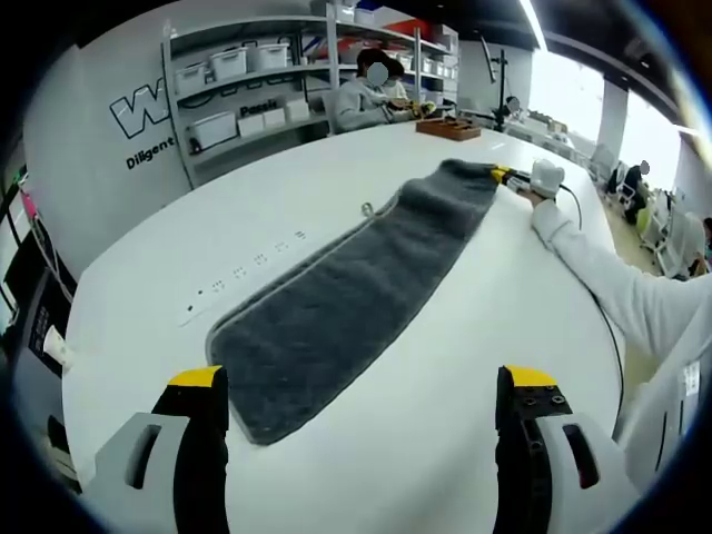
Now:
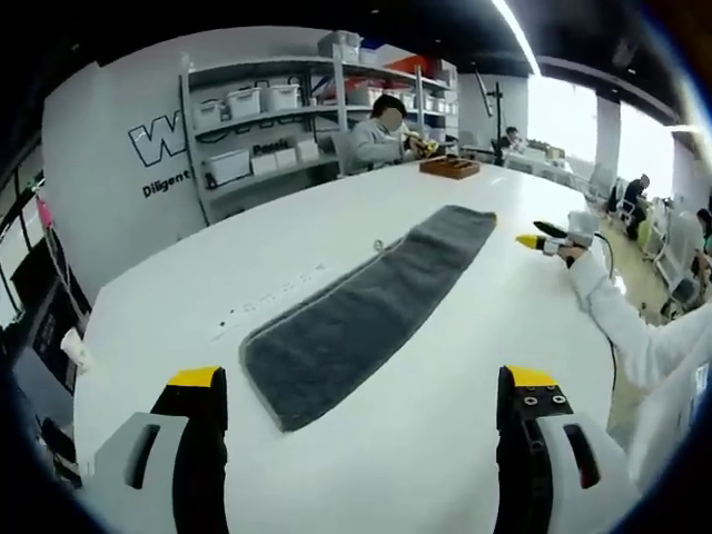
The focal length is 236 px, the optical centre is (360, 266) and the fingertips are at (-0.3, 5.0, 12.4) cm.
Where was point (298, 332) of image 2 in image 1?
[270, 318]
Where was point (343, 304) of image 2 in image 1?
[323, 282]
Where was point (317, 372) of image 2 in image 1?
[292, 372]
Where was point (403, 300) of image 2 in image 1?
[395, 278]
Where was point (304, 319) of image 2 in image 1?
[277, 302]
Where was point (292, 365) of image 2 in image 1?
[262, 363]
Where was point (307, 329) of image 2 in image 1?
[280, 315]
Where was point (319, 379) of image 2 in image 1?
[295, 382]
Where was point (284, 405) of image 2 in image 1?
[254, 414]
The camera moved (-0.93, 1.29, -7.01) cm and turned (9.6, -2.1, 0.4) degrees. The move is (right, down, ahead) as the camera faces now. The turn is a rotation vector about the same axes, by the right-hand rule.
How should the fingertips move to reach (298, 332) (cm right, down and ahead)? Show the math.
In image 1: (270, 318)
Lens distortion: small
Without the rotation = (270, 318) rotated by (-9.6, 2.1, -0.4) degrees = (276, 361)
Parallax in y = 361 − 332 = 29 px
Pixels from centre = 361 − 266 = 95 px
Depth = (focal length × move down − pixels from centre × move ahead) ÷ parallax = (236 × 1.29 − 95 × (-7.01)) ÷ 29 = (304.44 − (-665.95)) ÷ 29 = 970.39 ÷ 29 = 33.5 cm
Right of the camera ≈ -9.2 cm
Down from the camera ≈ 9.7 cm
From the fingertips = (right, down, depth) − fingertips = (-9.2, 9.7, 33.5) − (-0.3, 5.0, 12.4) = (-8.9, 4.7, 21.1) cm
Between the fingers? no
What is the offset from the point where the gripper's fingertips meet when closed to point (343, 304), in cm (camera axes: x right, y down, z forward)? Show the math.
In image 1: (323, 282)
Lens distortion: small
Without the rotation = (323, 282) rotated by (-9.6, 2.1, -0.4) degrees = (331, 323)
Parallax in y = 323 − 304 = 19 px
Pixels from centre = 323 − 266 = 57 px
Depth = (focal length × move down − pixels from centre × move ahead) ÷ parallax = (236 × 1.29 − 57 × (-7.01)) ÷ 19 = (304.44 − (-399.57)) ÷ 19 = 704.01 ÷ 19 = 37.1 cm
Right of the camera = (x − centre x) × depth ÷ focal length = (343 − 360) × 37.1 ÷ 236 = -2.7 cm
Down from the camera = (y − centre y) × depth ÷ focal length = (304 − 266) × 37.1 ÷ 236 = 6.0 cm
From the fingertips = (right, down, depth) − fingertips = (-2.7, 6.0, 37.1) − (-0.3, 5.0, 12.4) = (-2.4, 1.0, 24.7) cm
Between the fingers? no
